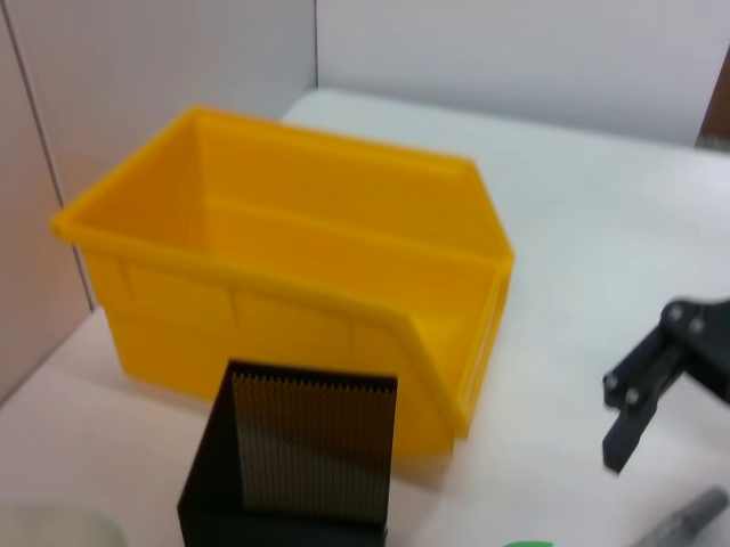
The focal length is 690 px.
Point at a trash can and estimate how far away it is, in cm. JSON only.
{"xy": [285, 261], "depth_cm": 48.8}
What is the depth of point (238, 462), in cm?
32.5
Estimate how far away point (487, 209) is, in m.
0.417
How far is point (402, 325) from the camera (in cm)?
31.0
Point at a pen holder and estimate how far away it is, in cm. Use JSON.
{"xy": [298, 457], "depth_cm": 32.4}
